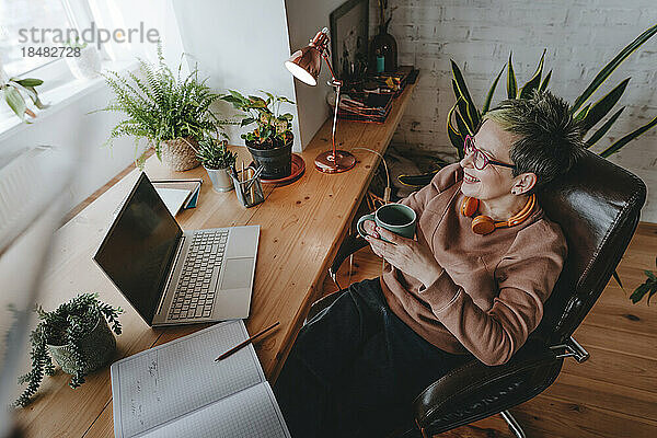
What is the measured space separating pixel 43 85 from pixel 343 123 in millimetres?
1668

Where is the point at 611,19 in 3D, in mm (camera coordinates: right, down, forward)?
(1368, -966, 2051)

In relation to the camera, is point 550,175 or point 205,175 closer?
point 550,175

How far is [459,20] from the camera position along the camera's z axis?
2289 mm

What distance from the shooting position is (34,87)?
2064 mm

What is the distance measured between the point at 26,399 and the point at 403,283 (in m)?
0.98

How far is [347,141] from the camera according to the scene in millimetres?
1896

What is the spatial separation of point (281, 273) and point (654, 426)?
4.98 ft

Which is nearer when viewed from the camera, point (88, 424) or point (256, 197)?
point (88, 424)

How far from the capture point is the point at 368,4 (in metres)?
2.41

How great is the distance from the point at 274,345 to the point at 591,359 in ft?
5.01

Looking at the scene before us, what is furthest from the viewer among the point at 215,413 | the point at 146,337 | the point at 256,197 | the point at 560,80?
the point at 560,80

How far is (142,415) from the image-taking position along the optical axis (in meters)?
0.88

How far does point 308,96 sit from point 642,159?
188cm

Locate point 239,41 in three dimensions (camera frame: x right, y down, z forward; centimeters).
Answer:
(-36, -71, 170)

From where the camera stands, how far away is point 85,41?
7.65 ft

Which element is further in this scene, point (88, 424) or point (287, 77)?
point (287, 77)

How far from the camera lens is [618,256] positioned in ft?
3.37

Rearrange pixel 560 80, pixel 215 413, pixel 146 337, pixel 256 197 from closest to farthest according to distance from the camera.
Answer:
pixel 215 413
pixel 146 337
pixel 256 197
pixel 560 80

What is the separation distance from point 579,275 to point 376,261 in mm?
1374

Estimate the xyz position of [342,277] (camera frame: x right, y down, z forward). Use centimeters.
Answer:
(7, 32, 229)

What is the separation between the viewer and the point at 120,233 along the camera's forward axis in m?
1.02

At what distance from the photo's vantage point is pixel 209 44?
1.76m
